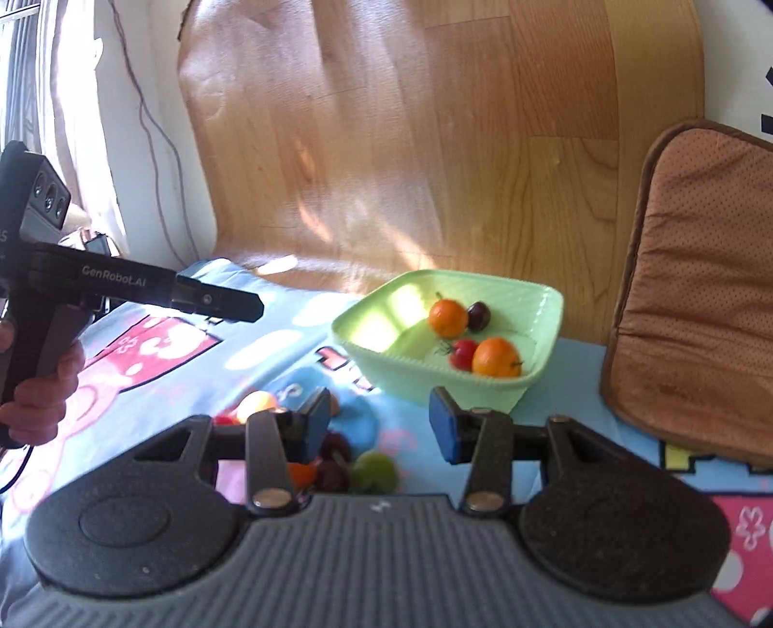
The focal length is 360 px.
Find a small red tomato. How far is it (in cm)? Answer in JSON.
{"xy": [463, 349], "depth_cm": 29.1}
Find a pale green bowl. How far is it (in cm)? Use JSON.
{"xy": [387, 334], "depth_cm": 35.9}
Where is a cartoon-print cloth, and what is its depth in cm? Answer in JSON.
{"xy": [159, 367], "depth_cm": 35.7}
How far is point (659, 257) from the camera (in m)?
0.26
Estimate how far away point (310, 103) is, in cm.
41.1
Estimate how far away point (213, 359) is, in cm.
36.4
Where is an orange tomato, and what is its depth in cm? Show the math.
Pixel: (447, 317)
Opposite edges: (433, 304), (463, 333)
Span in the image = √((463 - 433)² + (333 - 304)²) = 42 px
Actual span ≈ 4.0 cm
Distance = focal length · actual span / span in the image = 360 · 4.0 / 42 = 34.3 cm
